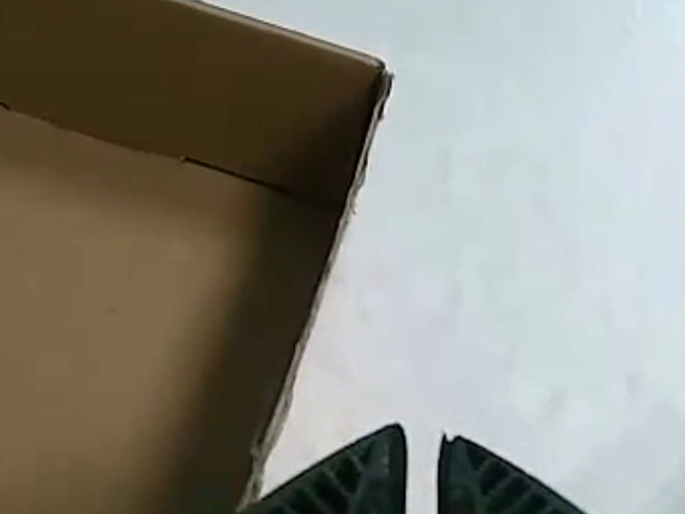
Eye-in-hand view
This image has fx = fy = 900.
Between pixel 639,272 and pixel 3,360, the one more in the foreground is pixel 3,360.
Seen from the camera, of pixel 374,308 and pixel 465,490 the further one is pixel 374,308.
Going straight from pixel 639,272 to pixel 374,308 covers 8.7cm.
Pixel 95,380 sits 22.3cm from the camera.
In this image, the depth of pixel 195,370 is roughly 22.8cm.
